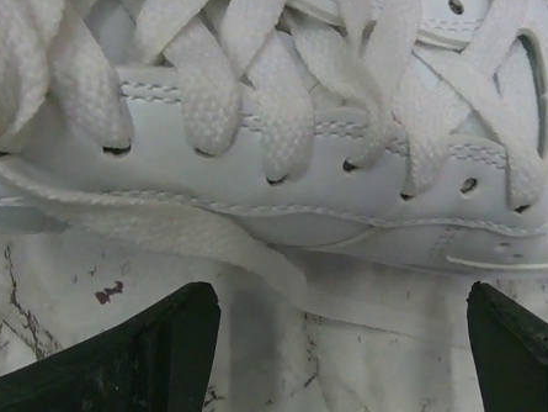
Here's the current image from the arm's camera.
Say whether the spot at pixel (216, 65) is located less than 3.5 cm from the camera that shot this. No.
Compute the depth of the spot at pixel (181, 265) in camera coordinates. Around 18.0 cm.
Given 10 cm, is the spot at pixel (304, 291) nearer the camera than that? No.
